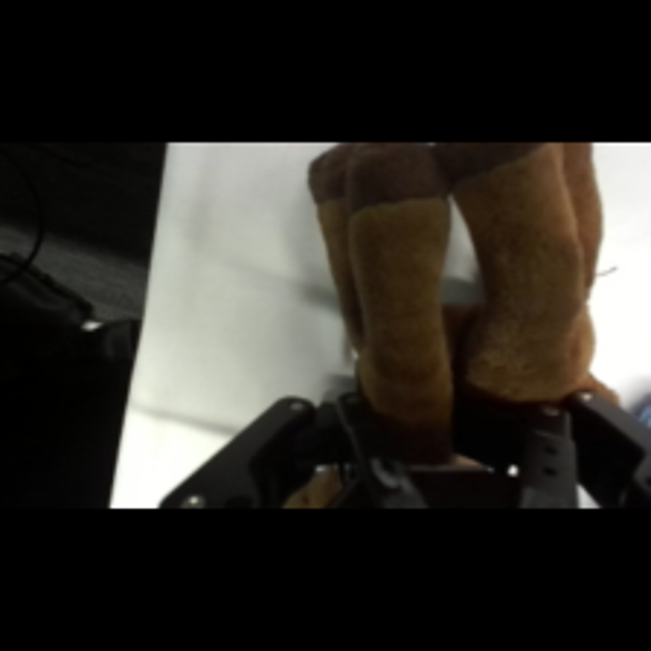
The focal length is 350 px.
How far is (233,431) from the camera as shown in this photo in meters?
0.171

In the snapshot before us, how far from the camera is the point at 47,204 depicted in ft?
3.025

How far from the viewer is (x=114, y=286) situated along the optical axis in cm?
97.8

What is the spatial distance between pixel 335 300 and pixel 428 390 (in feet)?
0.212

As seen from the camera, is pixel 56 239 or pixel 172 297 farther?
pixel 56 239

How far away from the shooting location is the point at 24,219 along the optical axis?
0.932 meters

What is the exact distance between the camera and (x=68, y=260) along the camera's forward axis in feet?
3.147

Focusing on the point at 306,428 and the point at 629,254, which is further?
the point at 629,254

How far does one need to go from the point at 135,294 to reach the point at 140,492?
933 millimetres

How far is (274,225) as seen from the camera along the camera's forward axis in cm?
14.3

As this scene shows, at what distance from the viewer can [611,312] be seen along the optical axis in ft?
0.502

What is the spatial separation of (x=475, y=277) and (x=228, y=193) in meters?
0.108

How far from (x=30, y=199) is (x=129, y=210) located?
0.842 feet

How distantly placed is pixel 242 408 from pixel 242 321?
4.3 centimetres

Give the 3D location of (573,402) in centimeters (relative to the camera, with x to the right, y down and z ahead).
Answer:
(7.6, 2.2, 10.8)

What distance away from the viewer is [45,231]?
3.082 feet

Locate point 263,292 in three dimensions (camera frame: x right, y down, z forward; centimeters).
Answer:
(-2.7, -1.6, 15.1)

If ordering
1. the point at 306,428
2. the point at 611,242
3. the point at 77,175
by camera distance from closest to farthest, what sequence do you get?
1. the point at 306,428
2. the point at 611,242
3. the point at 77,175

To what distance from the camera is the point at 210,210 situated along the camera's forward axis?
0.142 meters

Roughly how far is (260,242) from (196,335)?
51mm

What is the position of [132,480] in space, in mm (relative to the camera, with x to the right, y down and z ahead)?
(-99, 78, 180)

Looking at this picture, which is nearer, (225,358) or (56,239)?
(225,358)

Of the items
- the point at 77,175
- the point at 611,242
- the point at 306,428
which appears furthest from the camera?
the point at 77,175
